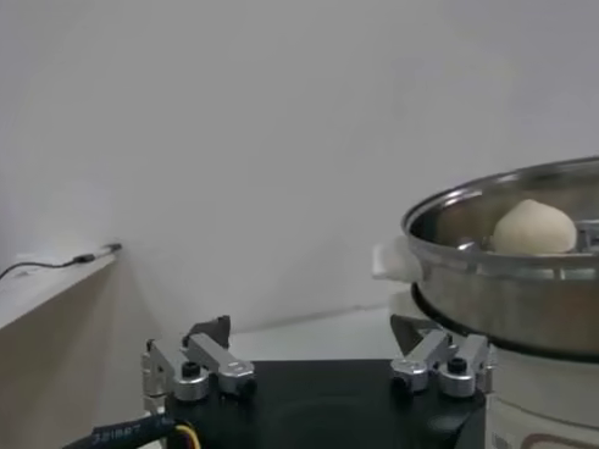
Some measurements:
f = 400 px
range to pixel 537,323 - 0.264m
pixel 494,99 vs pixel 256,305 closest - Pixel 494,99
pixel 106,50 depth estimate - 0.662m
